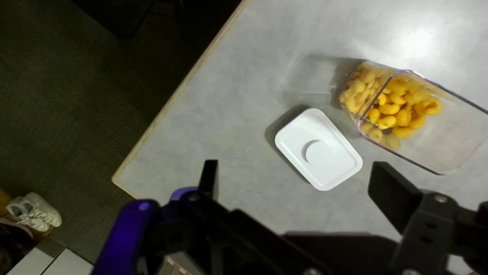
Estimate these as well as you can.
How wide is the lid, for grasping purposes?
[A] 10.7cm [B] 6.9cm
[A] 10.7cm
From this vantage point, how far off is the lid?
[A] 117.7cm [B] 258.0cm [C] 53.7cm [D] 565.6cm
[C] 53.7cm
